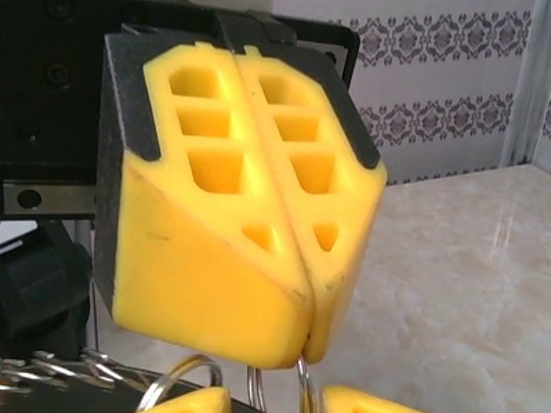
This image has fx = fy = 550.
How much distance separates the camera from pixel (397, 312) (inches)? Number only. 22.3
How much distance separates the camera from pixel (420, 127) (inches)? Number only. 34.9
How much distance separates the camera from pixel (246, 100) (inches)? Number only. 4.2
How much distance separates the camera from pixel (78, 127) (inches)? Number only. 5.3
